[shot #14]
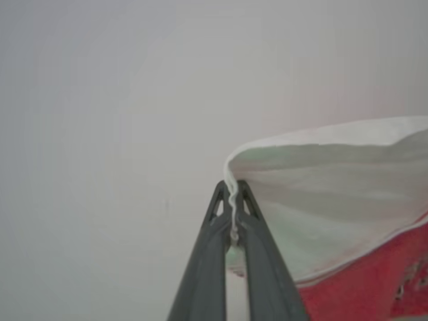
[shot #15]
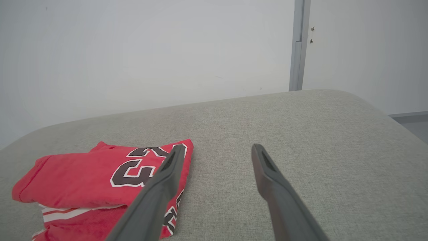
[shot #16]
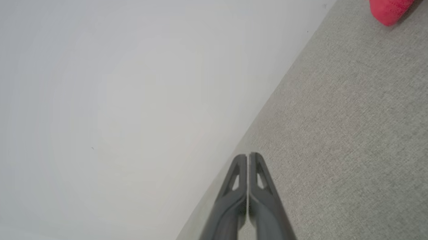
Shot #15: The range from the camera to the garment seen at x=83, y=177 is 0.211 metres.
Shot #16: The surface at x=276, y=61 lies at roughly 0.576 metres from the camera.
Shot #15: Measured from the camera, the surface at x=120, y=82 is 0.633 metres away.
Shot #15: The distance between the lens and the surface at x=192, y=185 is 0.228 metres.
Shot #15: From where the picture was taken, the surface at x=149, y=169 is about 0.205 metres away.
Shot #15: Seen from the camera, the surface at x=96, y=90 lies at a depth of 0.657 metres.
